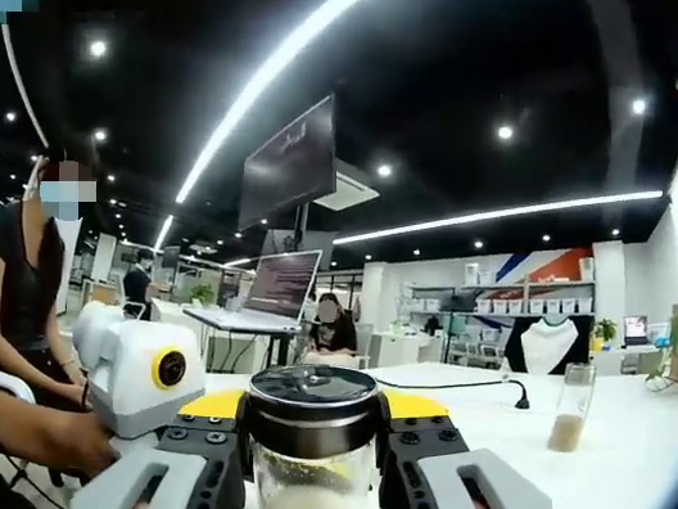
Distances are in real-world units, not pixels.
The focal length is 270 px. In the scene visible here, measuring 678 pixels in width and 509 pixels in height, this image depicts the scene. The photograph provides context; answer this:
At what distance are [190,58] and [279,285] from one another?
7.778ft

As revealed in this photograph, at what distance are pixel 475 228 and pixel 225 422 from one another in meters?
5.352

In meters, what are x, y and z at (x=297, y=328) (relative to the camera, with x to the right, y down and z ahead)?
(-0.115, 0.206, 0.732)

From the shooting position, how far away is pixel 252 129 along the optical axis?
282.4cm

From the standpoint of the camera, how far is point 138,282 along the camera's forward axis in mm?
2764

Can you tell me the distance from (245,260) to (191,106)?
11.735 ft

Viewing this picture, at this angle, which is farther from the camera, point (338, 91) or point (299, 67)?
point (338, 91)

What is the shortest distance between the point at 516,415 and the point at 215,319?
74.8 centimetres

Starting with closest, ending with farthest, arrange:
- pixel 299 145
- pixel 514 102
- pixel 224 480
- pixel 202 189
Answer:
pixel 224 480
pixel 299 145
pixel 514 102
pixel 202 189

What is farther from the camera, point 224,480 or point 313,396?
point 313,396

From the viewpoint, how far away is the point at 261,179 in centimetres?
101.7

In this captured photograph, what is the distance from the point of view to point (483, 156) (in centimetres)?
278.0

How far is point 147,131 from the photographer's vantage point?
2.648 metres

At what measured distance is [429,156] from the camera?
3019 millimetres

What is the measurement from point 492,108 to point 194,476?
294.5 centimetres

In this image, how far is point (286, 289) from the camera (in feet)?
2.747

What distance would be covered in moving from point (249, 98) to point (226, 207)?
3.332 m

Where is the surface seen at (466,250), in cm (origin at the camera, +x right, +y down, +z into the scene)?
(268.8, -12.5, 526.3)

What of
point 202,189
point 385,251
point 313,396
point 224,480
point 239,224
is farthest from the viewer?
point 385,251

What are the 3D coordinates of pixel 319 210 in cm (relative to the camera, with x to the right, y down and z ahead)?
(-34.5, -78.6, 475.6)

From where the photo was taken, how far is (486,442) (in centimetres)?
27.9

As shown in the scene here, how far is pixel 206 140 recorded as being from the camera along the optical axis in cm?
297.3

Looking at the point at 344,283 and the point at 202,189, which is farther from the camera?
the point at 344,283
